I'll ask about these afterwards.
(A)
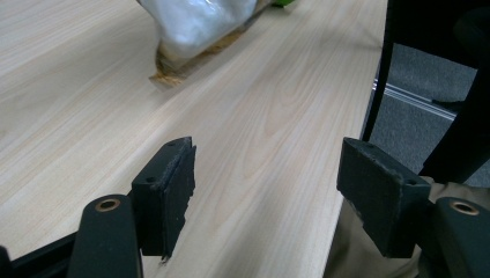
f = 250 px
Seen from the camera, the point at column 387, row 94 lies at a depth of 123cm.
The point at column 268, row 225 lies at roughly 16cm from the camera.
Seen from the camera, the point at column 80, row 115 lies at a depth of 20cm.
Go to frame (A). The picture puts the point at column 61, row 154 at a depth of 17cm.
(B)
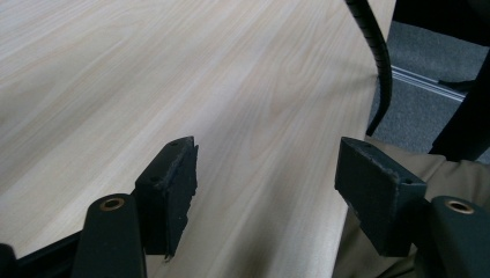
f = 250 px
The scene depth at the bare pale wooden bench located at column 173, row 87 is 20cm.
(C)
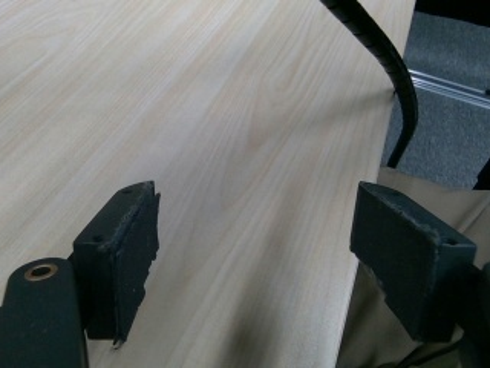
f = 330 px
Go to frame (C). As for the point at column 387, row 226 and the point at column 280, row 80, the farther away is the point at column 280, row 80.
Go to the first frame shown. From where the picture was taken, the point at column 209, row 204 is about 16cm away.
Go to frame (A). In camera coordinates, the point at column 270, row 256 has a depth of 15cm.
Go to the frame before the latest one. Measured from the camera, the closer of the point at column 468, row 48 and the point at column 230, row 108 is the point at column 230, row 108.
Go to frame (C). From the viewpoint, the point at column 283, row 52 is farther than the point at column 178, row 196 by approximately 7cm.
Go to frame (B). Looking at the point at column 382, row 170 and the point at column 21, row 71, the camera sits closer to the point at column 382, row 170.
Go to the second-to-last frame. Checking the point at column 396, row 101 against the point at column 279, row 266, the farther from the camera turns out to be the point at column 396, row 101.
